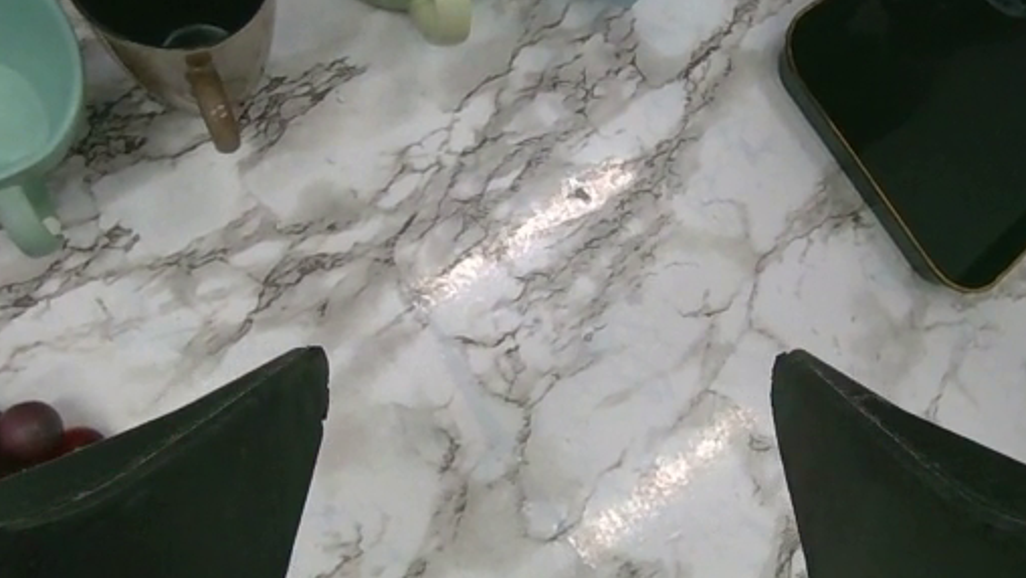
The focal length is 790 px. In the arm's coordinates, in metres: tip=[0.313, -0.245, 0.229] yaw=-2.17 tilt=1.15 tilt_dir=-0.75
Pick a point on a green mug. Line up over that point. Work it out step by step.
Green mug: at (7, 116)
Spot straight below the gripper: (419, 428)
Gap right in the image ≈ -0.170 m
Gap up in the image ≈ 0.120 m
Image right, in the arm's axes = (cos(yaw), sin(yaw)) = (cos(-2.17), sin(-2.17)) = (-0.564, -0.826)
Image up, in the arm's axes = (-sin(yaw), cos(yaw)) = (0.826, -0.564)
Move = gap right × image right + gap up × image up = -0.170 × (-0.564, -0.826) + 0.120 × (0.826, -0.564) = (0.195, 0.073) m
New position = tip + move = (0.313, -0.245) + (0.195, 0.073) = (0.508, -0.172) m
Distance to move = √(0.195² + 0.073²) = 0.208 m
Already lined up (within 0.02 m)? 0.208 ≥ 0.02, so no
